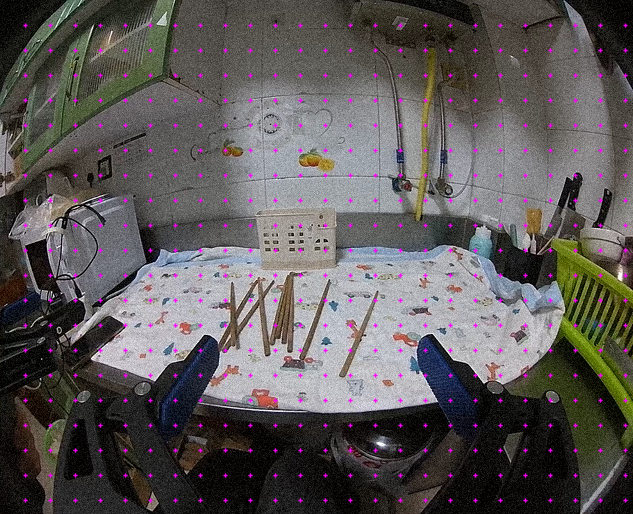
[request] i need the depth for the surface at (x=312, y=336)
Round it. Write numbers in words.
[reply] thirty-eight centimetres
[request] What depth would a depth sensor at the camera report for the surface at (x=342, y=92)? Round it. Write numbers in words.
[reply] fifty-five centimetres
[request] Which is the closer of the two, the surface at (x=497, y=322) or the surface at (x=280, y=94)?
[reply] the surface at (x=497, y=322)
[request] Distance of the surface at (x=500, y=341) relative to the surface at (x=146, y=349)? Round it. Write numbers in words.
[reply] sixty-one centimetres
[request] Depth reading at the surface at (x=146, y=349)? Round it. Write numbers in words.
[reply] thirty-three centimetres
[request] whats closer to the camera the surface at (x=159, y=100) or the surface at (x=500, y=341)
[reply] the surface at (x=500, y=341)
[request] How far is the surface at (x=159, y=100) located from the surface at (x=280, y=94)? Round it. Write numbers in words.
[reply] thirty-four centimetres
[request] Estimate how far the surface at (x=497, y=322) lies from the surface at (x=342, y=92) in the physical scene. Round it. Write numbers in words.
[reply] sixty-nine centimetres
